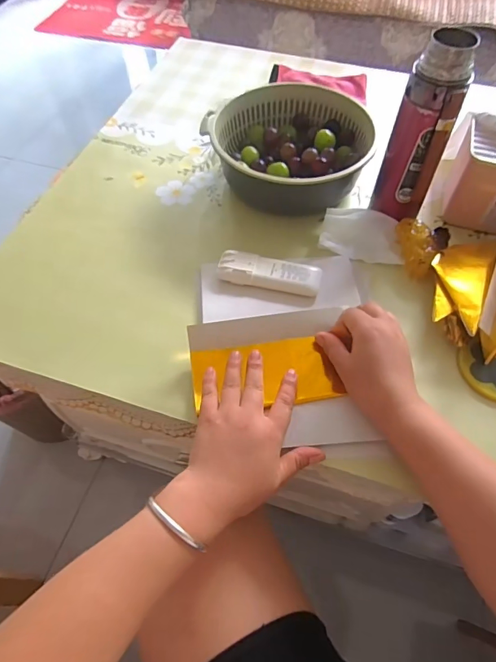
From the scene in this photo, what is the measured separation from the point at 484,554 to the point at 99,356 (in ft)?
1.33

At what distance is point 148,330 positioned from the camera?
0.48 m

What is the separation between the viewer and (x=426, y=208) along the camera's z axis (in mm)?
612

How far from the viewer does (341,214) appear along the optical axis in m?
0.57

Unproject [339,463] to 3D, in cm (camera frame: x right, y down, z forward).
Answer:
(9.1, 13.2, 40.6)

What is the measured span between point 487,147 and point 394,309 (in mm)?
236

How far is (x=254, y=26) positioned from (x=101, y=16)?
1548 mm

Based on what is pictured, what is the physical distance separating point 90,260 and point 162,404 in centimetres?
21.5

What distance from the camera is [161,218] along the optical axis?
58.7cm

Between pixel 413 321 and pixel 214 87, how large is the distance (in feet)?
2.00

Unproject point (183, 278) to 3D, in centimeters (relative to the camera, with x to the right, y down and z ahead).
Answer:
(-8.2, -6.5, 52.9)

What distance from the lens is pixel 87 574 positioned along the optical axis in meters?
0.29

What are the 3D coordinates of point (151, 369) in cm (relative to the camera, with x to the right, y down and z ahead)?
(-10.6, 4.2, 45.6)

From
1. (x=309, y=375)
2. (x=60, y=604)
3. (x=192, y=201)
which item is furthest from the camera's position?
(x=192, y=201)

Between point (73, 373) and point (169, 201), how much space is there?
0.29 meters

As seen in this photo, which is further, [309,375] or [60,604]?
[309,375]

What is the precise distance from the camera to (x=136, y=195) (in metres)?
0.61

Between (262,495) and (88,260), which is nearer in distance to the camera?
(262,495)

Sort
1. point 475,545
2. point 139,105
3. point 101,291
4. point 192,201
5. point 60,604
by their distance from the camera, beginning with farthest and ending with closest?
1. point 139,105
2. point 192,201
3. point 101,291
4. point 475,545
5. point 60,604

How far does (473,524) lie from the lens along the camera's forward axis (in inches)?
12.75

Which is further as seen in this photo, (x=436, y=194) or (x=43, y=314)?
(x=436, y=194)

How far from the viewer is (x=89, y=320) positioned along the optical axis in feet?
1.57

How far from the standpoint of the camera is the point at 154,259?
54.3cm
